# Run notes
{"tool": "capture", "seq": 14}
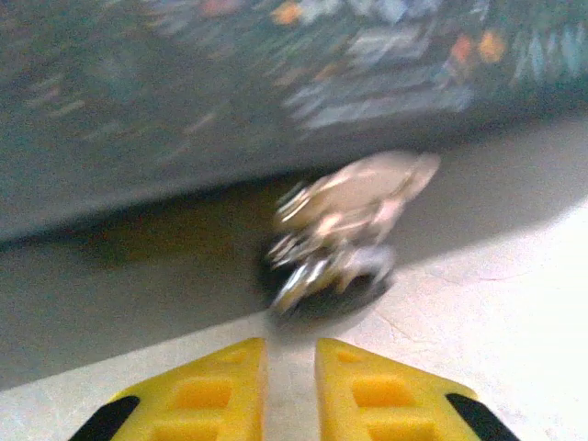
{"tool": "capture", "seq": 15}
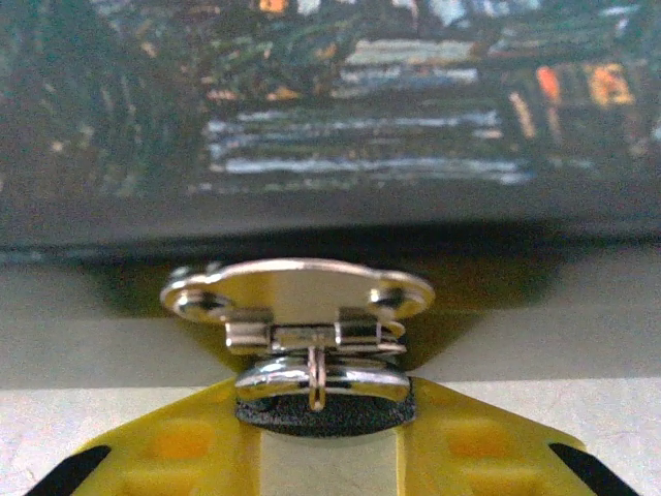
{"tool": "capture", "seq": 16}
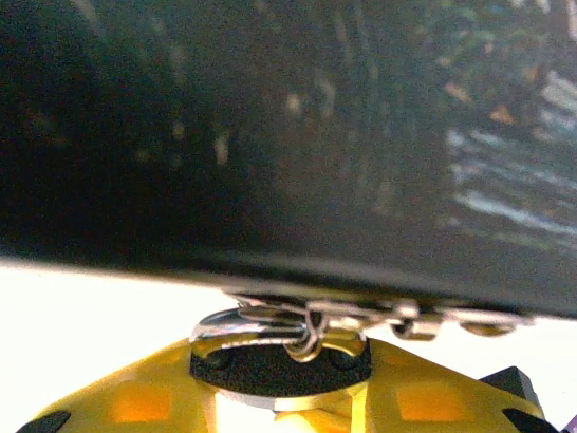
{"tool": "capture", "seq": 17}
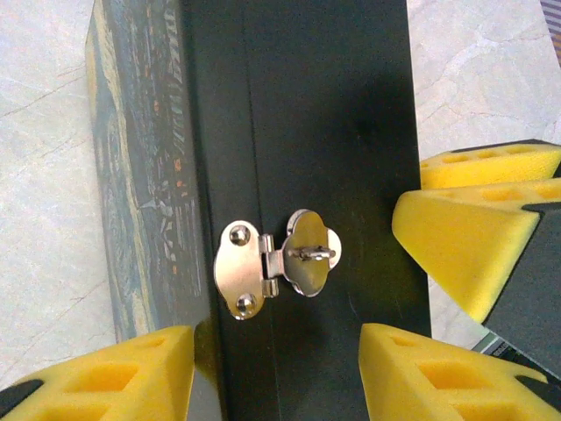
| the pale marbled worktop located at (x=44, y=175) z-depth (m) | 0.225 |
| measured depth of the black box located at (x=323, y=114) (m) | 0.102 |
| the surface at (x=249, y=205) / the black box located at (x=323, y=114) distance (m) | 0.038 |
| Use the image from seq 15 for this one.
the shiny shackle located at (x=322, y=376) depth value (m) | 0.066 |
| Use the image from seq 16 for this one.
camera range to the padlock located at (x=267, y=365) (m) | 0.079 |
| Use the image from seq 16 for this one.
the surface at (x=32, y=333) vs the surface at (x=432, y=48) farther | surface at (x=32, y=333) |
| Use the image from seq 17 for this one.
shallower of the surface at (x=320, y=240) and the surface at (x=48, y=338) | surface at (x=320, y=240) |
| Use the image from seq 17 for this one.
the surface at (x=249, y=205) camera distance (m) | 0.086 |
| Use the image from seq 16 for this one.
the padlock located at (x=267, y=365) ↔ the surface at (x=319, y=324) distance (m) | 0.013 |
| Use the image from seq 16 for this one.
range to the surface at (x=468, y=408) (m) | 0.066 |
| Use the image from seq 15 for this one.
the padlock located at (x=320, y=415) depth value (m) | 0.071 |
